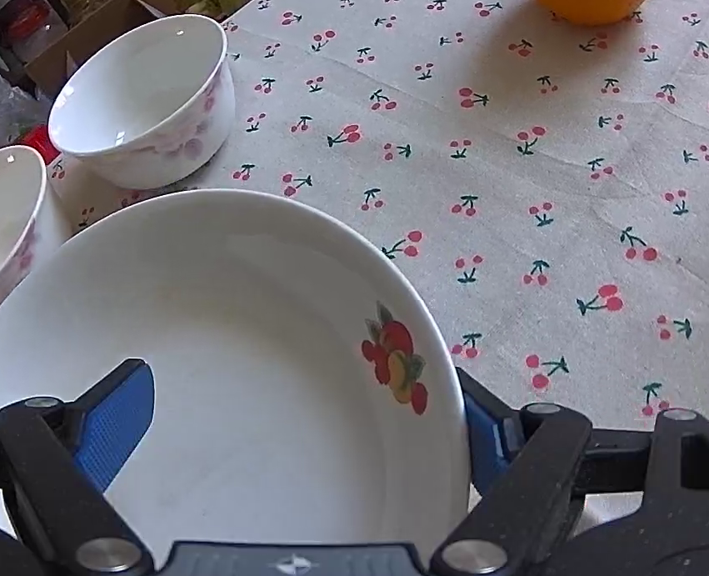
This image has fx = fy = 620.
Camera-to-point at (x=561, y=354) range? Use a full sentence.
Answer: From the lens, the point at (x=561, y=354) is about 22.1 centimetres away.
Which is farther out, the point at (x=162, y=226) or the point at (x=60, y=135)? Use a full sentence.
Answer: Of the two, the point at (x=162, y=226) and the point at (x=60, y=135), the farther is the point at (x=60, y=135).
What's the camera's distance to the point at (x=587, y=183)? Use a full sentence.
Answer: From where the picture was taken, the point at (x=587, y=183) is about 25.2 centimetres away.
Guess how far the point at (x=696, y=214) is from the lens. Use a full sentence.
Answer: The point at (x=696, y=214) has a depth from the camera of 23.0 centimetres.
